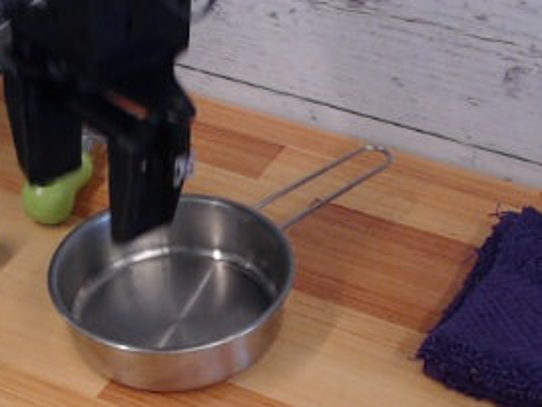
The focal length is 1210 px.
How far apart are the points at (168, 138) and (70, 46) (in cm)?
4.9
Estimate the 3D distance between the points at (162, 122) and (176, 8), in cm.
4.5
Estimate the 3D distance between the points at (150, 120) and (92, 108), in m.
0.032
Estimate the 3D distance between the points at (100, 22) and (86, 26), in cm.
0.5
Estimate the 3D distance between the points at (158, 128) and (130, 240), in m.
0.048
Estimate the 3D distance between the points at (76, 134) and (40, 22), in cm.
5.2
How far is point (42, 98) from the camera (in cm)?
47.1
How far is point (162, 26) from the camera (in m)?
0.440
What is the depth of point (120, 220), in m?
0.451
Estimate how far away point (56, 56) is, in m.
0.437
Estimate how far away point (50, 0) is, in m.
0.429
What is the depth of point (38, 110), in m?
0.473
